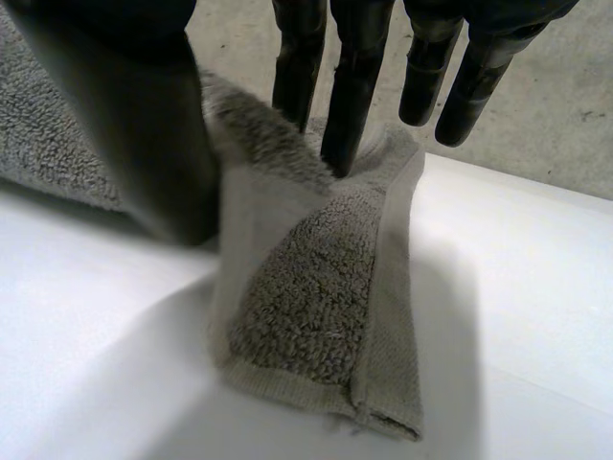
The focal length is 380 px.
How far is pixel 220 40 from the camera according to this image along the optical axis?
73.0cm

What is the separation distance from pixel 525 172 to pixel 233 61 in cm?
55.7

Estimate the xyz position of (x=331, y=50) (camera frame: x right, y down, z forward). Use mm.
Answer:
(49, -303, 646)

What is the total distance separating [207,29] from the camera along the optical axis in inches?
28.89

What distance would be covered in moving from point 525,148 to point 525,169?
0.107 ft

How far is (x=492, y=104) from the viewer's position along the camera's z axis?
1.888 feet

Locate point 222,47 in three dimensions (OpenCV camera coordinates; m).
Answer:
(-0.157, -0.349, 0.732)

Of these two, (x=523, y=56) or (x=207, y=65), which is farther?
(x=207, y=65)

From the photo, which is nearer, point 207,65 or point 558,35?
point 558,35

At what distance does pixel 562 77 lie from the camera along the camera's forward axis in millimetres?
532

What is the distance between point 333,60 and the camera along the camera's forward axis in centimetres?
65.1

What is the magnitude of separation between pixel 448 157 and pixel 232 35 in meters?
0.46

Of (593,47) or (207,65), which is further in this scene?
(207,65)

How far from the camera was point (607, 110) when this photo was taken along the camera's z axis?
1.712 feet

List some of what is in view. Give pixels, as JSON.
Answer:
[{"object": "towel", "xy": [316, 298]}]

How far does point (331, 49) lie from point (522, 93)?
0.31 m

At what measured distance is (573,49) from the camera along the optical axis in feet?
1.70

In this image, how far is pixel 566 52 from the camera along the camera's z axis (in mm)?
522
